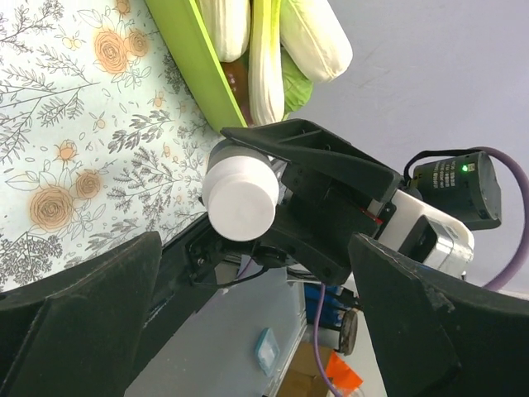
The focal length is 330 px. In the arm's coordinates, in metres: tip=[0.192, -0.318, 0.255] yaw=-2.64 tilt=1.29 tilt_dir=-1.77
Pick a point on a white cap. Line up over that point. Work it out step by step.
White cap: at (241, 185)
Where the gripper would land: left of the image
Gap right in the image ≈ 0.027 m
Gap up in the image ≈ 0.025 m
Image right, in the arm's axes = (cos(yaw), sin(yaw)) = (cos(-2.64), sin(-2.64)) = (-0.877, -0.481)
Image up, in the arm's axes = (-sin(yaw), cos(yaw)) = (0.481, -0.877)
Move = gap right × image right + gap up × image up = 0.027 × (-0.877, -0.481) + 0.025 × (0.481, -0.877) = (-0.012, -0.035) m
Target = tip + move = (0.192, -0.318) + (-0.012, -0.035) = (0.180, -0.353) m
Distance to move = √((-0.012)² + (-0.035)²) = 0.037 m
Lined up already (within 0.02 m)? 0.037 ≥ 0.02, so no
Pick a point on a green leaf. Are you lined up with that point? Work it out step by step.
Green leaf: at (298, 87)
Where the gripper would land: left of the image
Gap right in the image ≈ 0.320 m
Gap up in the image ≈ 0.165 m
Image right, in the arm's axes = (cos(yaw), sin(yaw)) = (cos(-2.64), sin(-2.64)) = (-0.877, -0.481)
Image up, in the arm's axes = (-sin(yaw), cos(yaw)) = (0.481, -0.877)
Move = gap right × image right + gap up × image up = 0.320 × (-0.877, -0.481) + 0.165 × (0.481, -0.877) = (-0.201, -0.299) m
Target = tip + move = (0.192, -0.318) + (-0.201, -0.299) = (-0.009, -0.617) m
Distance to move = √((-0.201)² + (-0.299)²) = 0.360 m
Lined up (within 0.02 m)? 0.360 ≥ 0.02, so no
